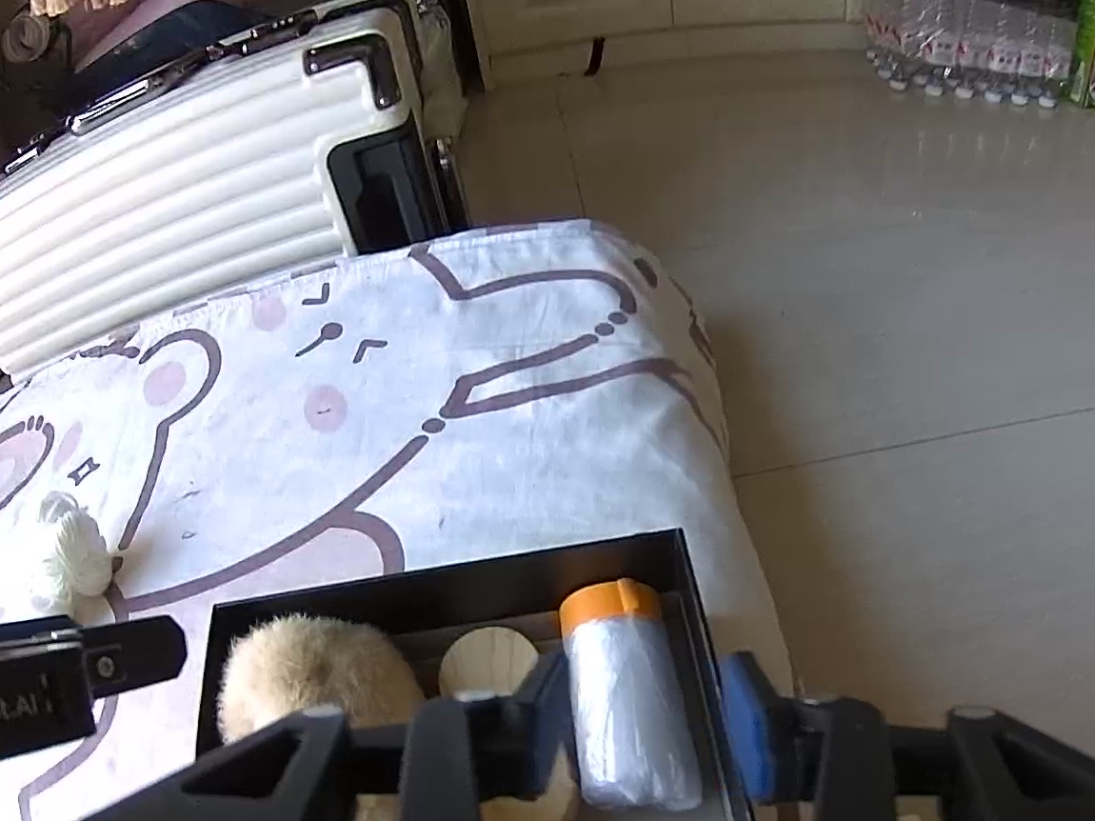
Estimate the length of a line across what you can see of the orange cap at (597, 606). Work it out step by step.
True span ≈ 4.1 cm
Edges: (559, 614), (657, 595)
Apparent span = √((657 - 559)² + (614 - 595)²) = 100 px
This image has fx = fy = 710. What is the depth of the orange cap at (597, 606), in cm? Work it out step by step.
Depth = focal length × true span / apparent span = 710 × 4.1 / 100 = 29.1 cm
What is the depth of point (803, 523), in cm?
55.0
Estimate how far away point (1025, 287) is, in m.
0.721
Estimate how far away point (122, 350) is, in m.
0.474
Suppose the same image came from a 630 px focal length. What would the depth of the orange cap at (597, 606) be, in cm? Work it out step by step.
Depth = focal length × true span / apparent span = 630 × 4.1 / 100 = 25.8 cm
